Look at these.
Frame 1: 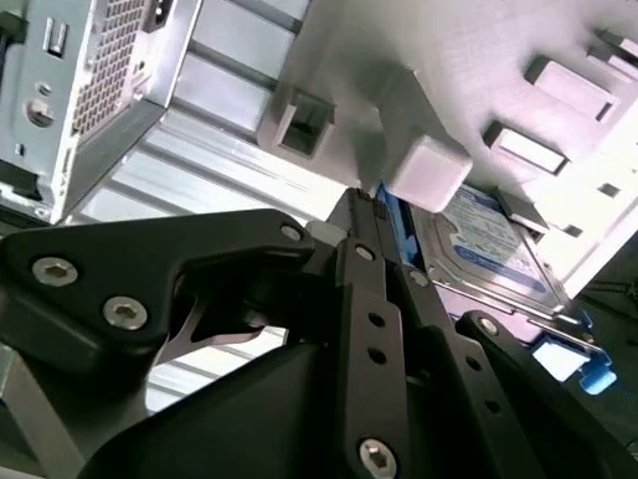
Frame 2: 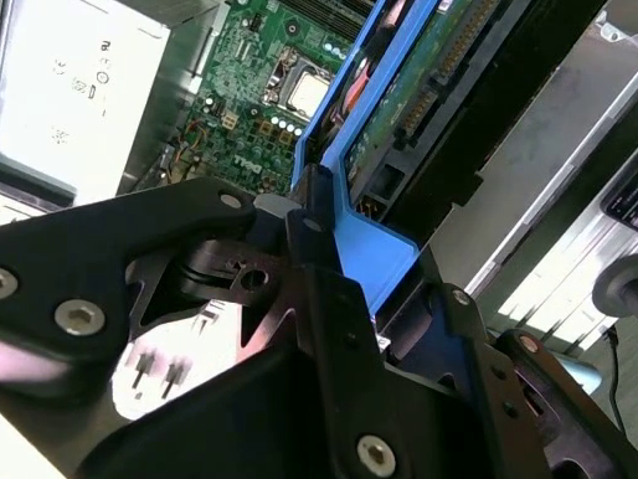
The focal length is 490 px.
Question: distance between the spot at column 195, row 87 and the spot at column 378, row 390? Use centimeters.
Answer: About 38.5 centimeters

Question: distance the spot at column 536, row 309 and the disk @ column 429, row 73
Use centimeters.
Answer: About 49.1 centimeters

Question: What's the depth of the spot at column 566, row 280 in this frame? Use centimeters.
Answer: About 52.7 centimeters

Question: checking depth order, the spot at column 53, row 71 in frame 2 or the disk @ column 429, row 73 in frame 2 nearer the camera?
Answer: The disk @ column 429, row 73 in frame 2

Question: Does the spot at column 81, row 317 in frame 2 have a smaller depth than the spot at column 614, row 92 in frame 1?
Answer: Yes

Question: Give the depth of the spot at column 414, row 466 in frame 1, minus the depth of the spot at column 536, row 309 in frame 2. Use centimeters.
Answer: -48.2 centimeters

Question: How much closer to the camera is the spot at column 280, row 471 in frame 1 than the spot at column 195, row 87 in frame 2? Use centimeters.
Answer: 34.8 centimeters

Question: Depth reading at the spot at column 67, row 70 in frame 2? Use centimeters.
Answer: About 26.9 centimeters

